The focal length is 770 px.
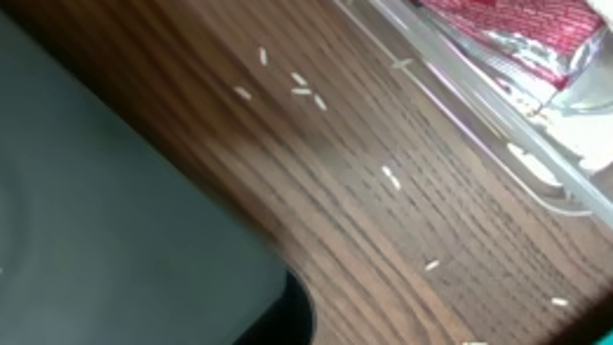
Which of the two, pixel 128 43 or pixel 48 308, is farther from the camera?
pixel 48 308

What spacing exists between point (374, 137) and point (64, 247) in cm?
12.6

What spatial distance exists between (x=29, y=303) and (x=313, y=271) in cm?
11.2

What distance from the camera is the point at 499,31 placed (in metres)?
0.245

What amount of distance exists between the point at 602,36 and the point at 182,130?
148 mm

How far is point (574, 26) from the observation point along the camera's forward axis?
24.2 cm

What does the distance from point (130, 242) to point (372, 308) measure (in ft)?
0.317

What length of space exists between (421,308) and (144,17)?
0.499 feet

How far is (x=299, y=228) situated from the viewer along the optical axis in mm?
292

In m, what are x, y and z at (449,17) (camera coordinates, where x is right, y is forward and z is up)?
(0.045, 0.245, 0.049)

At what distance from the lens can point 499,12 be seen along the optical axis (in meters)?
0.243

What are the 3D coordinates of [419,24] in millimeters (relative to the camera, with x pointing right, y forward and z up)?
(37, 254, 49)

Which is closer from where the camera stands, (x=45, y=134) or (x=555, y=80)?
(x=555, y=80)

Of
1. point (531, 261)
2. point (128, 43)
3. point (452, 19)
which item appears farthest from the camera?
point (531, 261)

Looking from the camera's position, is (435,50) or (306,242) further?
(306,242)

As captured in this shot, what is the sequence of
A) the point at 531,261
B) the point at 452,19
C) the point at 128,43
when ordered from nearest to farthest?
1. the point at 452,19
2. the point at 128,43
3. the point at 531,261

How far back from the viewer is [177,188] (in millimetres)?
285

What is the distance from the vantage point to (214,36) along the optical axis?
0.900 ft

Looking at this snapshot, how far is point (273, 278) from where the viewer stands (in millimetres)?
294

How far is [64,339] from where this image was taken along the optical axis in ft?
0.981

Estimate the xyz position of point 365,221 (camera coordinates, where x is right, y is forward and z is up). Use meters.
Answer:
(0.022, 0.291, -0.019)

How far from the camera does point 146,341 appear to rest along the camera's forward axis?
11.79 inches

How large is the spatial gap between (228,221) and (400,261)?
6.7 cm
